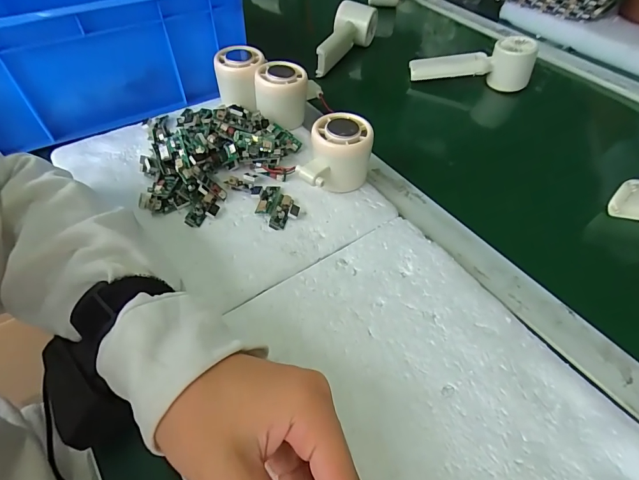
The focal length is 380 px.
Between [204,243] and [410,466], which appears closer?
[410,466]

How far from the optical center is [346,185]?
1.189 ft

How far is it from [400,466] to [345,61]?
54.5cm

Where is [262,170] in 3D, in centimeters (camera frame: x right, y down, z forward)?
(-5.6, -6.8, 37.1)

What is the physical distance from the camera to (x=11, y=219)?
0.818 ft

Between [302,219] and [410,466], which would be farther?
[302,219]

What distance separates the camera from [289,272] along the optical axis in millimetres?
311

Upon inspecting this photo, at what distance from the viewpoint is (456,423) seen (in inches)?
9.44

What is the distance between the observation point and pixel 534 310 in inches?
12.10

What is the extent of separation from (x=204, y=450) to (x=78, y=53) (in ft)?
1.267

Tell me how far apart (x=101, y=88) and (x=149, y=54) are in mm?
66

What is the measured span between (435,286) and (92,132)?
391 mm

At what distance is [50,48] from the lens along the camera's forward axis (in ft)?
1.172

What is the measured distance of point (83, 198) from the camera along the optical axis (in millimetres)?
267

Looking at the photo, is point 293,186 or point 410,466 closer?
point 410,466

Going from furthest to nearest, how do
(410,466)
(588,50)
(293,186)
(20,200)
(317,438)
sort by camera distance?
(588,50)
(293,186)
(20,200)
(410,466)
(317,438)

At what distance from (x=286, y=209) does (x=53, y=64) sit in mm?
275

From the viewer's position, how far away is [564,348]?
0.289 meters

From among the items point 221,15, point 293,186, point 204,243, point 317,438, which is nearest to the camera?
point 317,438

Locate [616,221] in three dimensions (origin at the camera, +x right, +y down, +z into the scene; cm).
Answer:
(30.5, -1.9, 38.8)

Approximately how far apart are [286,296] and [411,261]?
110 mm

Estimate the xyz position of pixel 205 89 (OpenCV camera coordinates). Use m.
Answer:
(-0.142, -0.186, 0.469)

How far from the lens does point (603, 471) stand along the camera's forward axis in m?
0.227
